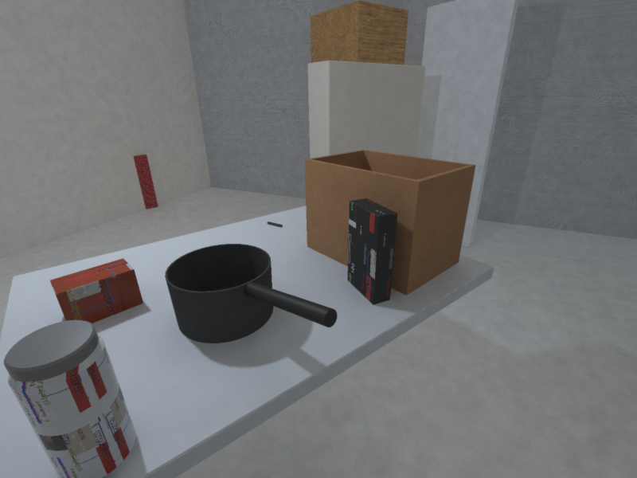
Tell me the distance between the box at (x=98, y=291) and the jar at (x=72, y=398). In cm, please. Reply in plain English.
The estimated distance from the jar at (x=72, y=398) to the box at (x=98, y=291) is 31.4 centimeters.

In this picture, how far from the camera is the box at (x=98, y=291)? In cm, please. Reply in plain English.
Looking through the camera, the box at (x=98, y=291) is about 55.1 centimeters away.

Is the camera more than 10 centimeters away from the jar at (x=72, y=398)? True or false?
true

The pot at (x=235, y=303) — depth? In cm, please. Reply in plain English.
Measured from the camera, the pot at (x=235, y=303) is 48.8 centimeters away.

which is deeper pixel (x=164, y=397) or pixel (x=366, y=368)
Reply in plain English.
Of the pair pixel (x=164, y=397) and pixel (x=366, y=368), the one farther out is pixel (x=366, y=368).

Which object lies further away from the lens, pixel (x=127, y=307) or pixel (x=496, y=95)? Reply in plain English.
Between pixel (x=127, y=307) and pixel (x=496, y=95), the more distant from the lens is pixel (x=496, y=95).

whats closer to the camera pixel (x=104, y=433) or pixel (x=470, y=160)
Reply in plain English.
When pixel (x=104, y=433) and pixel (x=470, y=160) are compared by distance to the camera, the closer is pixel (x=104, y=433).

